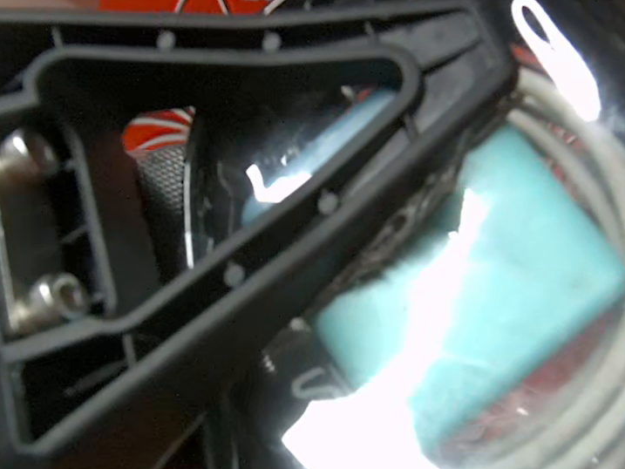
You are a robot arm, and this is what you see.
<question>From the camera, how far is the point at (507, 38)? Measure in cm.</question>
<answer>8.9 centimetres</answer>
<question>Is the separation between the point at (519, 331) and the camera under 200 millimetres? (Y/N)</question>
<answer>Y</answer>
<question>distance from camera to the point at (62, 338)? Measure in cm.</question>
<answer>8.2 centimetres</answer>
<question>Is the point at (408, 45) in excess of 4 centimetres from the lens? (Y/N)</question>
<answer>Y</answer>
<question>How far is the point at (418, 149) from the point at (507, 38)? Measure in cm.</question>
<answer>2.3 centimetres</answer>
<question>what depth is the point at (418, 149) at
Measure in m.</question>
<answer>0.082 metres</answer>
